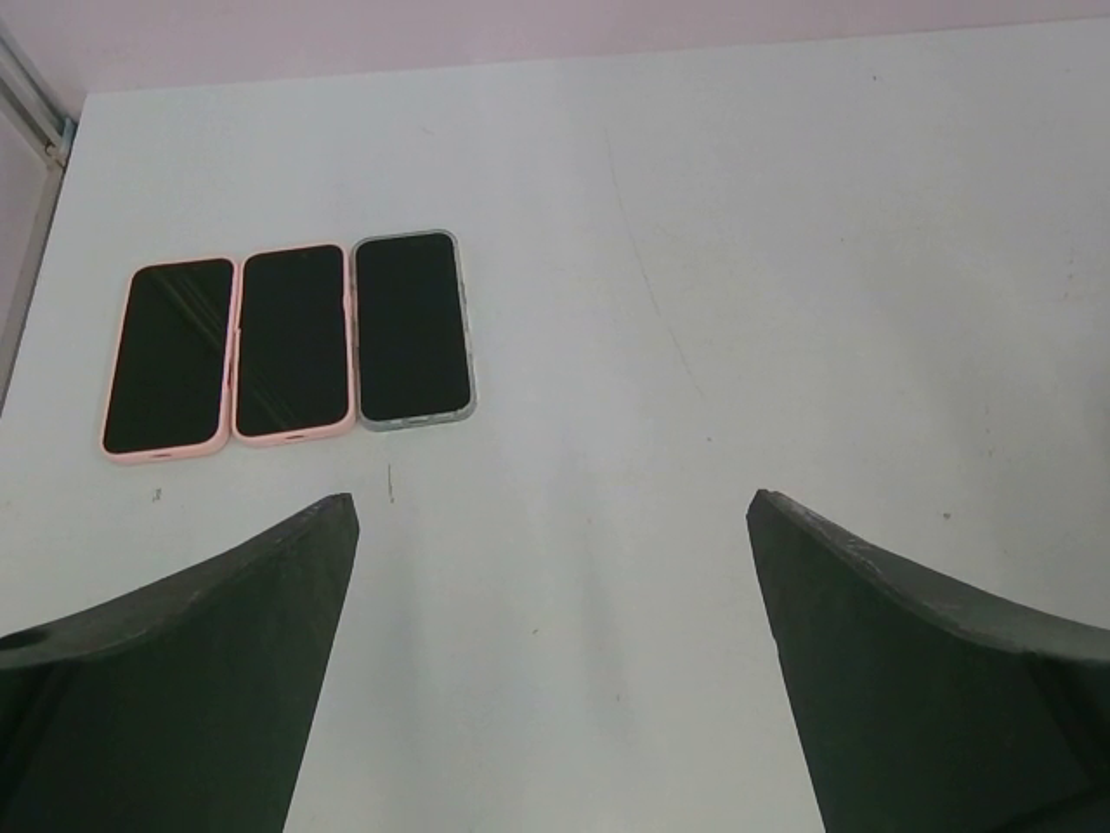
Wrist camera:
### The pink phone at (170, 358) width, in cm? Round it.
7

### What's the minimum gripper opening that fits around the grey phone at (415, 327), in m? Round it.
0.07

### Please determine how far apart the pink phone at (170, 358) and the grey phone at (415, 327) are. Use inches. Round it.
6

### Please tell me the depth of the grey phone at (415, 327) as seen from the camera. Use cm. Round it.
45

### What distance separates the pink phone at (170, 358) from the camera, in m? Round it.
0.44

